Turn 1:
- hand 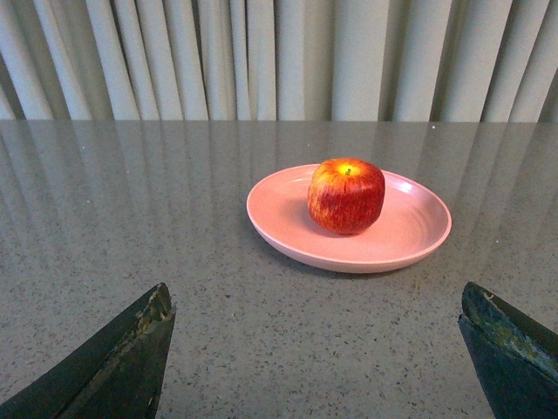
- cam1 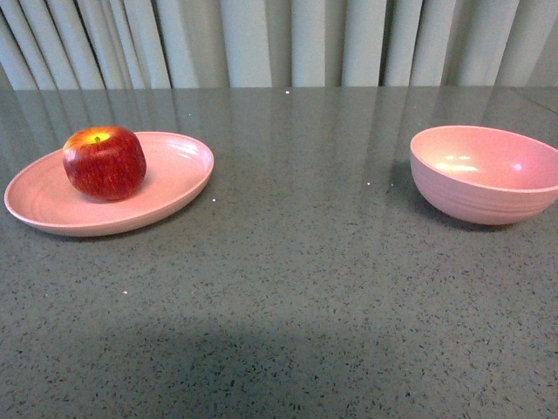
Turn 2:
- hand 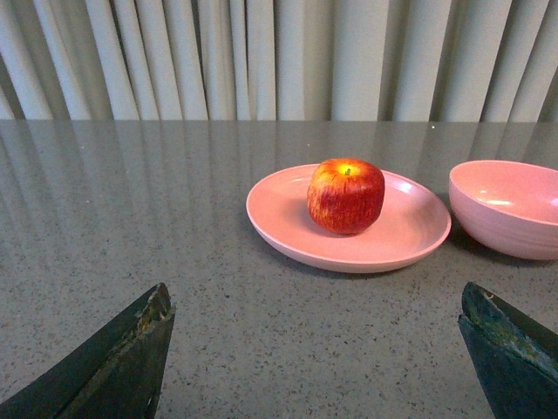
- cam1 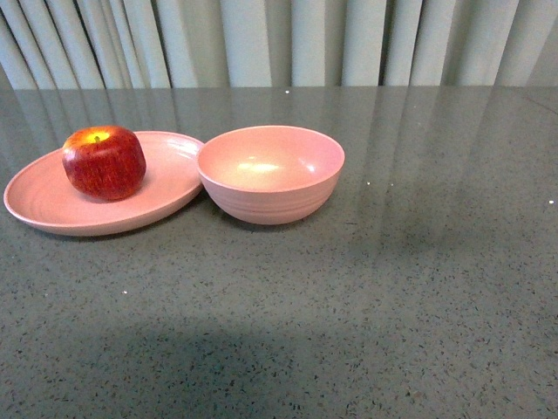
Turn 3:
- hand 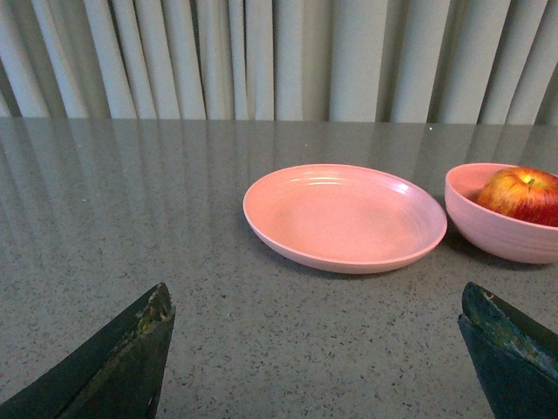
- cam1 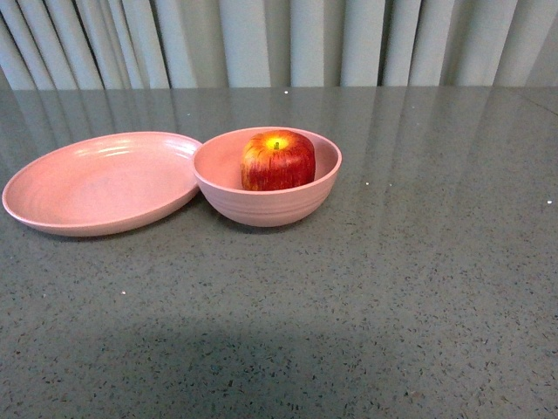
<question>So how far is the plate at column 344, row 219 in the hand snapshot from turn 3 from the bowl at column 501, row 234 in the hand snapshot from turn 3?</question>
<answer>Around 14.0 centimeters.</answer>
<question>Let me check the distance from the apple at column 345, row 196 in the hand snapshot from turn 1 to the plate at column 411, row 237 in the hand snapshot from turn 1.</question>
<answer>Around 8.5 centimeters.</answer>
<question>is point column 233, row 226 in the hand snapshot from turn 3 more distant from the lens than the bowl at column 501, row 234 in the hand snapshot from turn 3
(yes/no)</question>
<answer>Yes.</answer>
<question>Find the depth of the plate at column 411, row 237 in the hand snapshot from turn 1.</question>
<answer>Around 32.9 centimeters.</answer>
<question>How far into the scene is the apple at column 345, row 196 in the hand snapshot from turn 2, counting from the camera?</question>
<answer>Around 29.4 centimeters.</answer>
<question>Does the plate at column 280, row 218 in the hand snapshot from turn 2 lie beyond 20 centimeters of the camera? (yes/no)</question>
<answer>Yes.</answer>
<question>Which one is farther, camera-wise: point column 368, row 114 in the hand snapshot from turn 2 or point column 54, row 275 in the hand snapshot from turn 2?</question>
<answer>Point column 368, row 114 in the hand snapshot from turn 2.</answer>
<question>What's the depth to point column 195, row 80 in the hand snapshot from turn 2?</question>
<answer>Around 67.5 centimeters.</answer>
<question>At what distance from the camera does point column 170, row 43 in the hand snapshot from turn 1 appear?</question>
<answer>Around 64.2 centimeters.</answer>
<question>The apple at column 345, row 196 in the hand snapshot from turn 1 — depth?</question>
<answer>Around 29.5 centimeters.</answer>
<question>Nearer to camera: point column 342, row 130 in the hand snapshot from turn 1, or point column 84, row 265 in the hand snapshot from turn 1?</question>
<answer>Point column 84, row 265 in the hand snapshot from turn 1.</answer>
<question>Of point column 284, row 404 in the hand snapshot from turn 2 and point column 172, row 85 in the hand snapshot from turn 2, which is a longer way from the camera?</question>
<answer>Point column 172, row 85 in the hand snapshot from turn 2.</answer>
